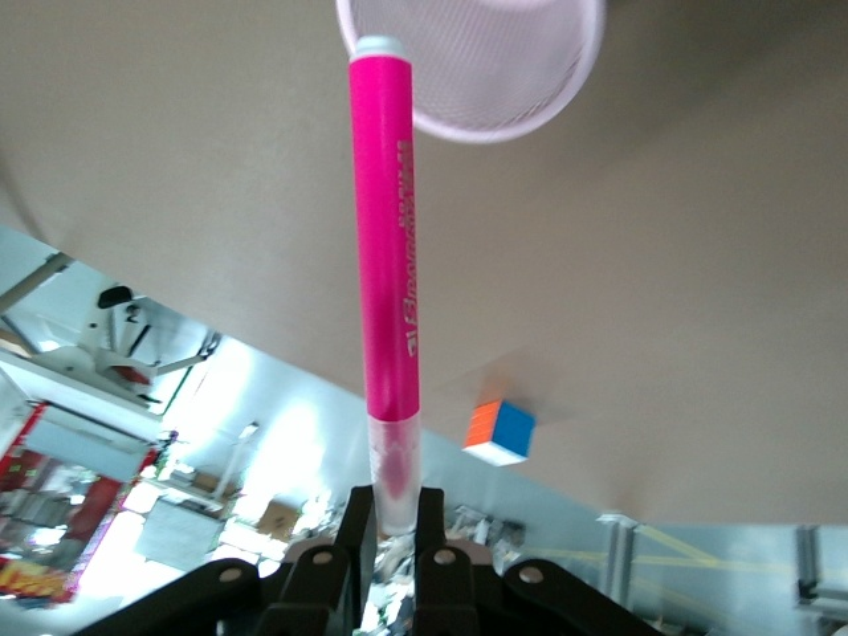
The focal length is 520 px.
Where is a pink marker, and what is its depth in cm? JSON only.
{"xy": [380, 72], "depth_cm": 9.8}
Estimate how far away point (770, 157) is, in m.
0.27
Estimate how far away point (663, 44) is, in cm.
24.2
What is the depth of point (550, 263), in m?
0.40
